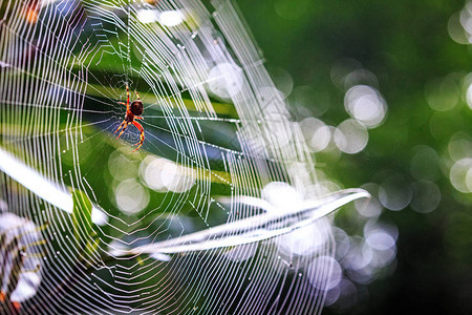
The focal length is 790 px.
**From this photo, how wide is the leaf seen at column 82, row 216, in centimetres?**
0.6 cm.

**Distance of the leaf seen at column 82, row 216 from the lens?
1: 9.6 cm
2: 16.1 cm
3: 27.3 cm**
3

